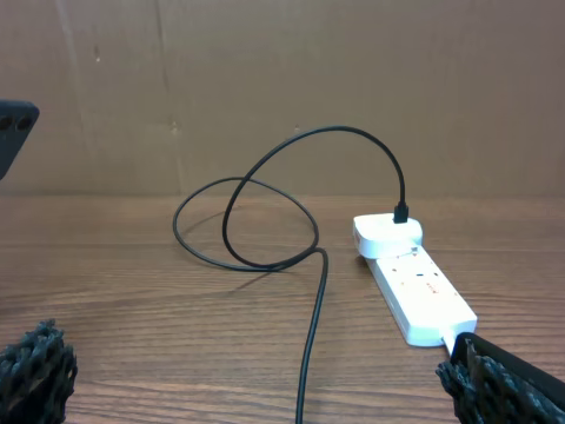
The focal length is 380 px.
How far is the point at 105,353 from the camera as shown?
12.96 inches

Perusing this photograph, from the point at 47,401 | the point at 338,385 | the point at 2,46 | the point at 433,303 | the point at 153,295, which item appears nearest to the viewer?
the point at 47,401

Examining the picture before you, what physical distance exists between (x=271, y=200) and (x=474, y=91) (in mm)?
338

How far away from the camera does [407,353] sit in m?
0.330

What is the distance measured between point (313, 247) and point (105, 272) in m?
0.251

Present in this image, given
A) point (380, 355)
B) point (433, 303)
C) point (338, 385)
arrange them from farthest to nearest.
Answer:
point (433, 303), point (380, 355), point (338, 385)

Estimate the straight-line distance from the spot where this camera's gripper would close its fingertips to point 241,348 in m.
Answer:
0.258

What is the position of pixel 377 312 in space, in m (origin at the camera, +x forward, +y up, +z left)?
(0.376, -0.098, -0.092)

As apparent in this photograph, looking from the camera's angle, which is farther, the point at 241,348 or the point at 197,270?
the point at 197,270

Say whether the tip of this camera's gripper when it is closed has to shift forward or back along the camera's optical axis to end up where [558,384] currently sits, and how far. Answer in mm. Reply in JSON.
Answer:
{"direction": "back", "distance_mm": 25}

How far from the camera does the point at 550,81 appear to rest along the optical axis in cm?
54.9

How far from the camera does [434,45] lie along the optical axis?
1.742 ft

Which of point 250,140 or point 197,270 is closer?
point 197,270

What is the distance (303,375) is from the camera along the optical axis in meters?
0.301

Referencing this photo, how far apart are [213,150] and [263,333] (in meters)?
0.342

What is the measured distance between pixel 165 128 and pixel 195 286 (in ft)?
0.947

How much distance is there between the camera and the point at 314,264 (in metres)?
0.452

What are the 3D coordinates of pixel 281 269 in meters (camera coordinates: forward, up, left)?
(0.442, -0.066, 0.001)

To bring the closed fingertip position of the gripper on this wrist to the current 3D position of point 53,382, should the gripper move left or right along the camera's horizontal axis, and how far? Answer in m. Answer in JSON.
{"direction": "left", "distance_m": 0.047}

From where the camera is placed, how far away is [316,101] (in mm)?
568

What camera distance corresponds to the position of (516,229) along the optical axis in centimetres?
52.7

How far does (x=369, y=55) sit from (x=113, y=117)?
39.4 centimetres

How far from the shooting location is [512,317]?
1.209ft

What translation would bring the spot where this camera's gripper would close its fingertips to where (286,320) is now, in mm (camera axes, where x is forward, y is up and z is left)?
(272, -70, -8)

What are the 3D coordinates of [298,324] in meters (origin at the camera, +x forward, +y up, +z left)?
(0.362, -0.106, -0.015)

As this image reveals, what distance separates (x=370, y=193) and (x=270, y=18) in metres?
0.306

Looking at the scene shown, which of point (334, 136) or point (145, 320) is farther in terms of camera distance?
point (334, 136)
